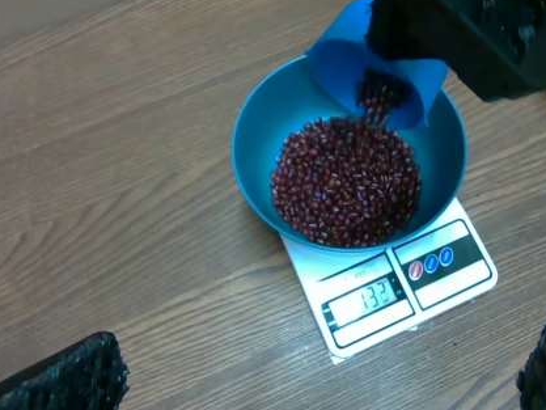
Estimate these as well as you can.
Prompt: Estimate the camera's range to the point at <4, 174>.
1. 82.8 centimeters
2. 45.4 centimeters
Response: 2.

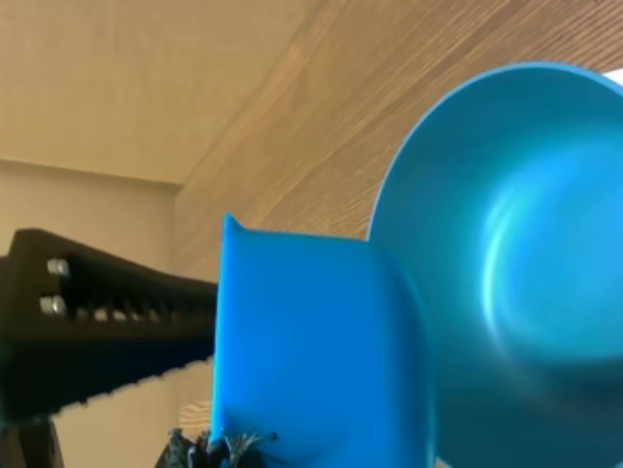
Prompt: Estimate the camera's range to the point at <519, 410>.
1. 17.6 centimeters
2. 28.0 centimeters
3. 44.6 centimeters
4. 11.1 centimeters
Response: 2.

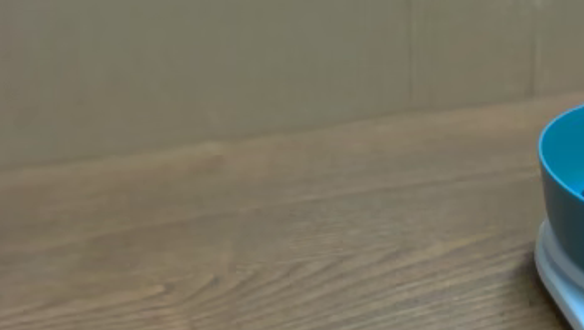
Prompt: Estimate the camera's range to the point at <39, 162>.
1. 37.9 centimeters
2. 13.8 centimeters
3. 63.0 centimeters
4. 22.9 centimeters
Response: 3.

